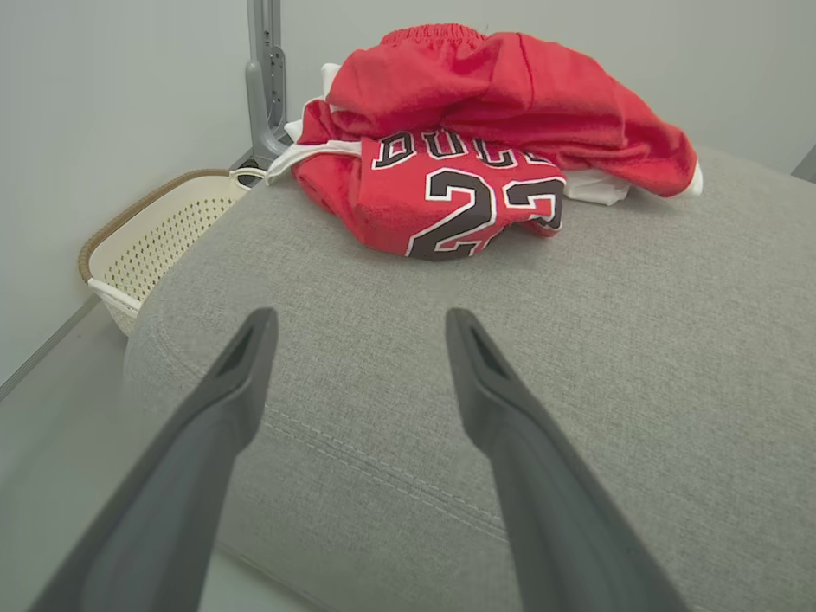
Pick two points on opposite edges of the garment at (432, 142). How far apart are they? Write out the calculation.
Physical span: about 24.3 cm
Edges: (295, 177), (633, 93)
Span in pixels = sqrt((633 - 295)^2 + (177 - 93)^2) = 348 px
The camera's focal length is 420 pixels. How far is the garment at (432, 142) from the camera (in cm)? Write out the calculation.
Depth = focal length * physical span / span in pixels = 420 * 24.3 / 348 = 29.3 cm
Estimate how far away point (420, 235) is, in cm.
24.9
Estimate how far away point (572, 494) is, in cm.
6.1
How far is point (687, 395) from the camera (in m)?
0.22
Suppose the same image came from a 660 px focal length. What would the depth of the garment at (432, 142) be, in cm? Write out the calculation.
Depth = focal length * physical span / span in pixels = 660 * 24.3 / 348 = 46.1 cm
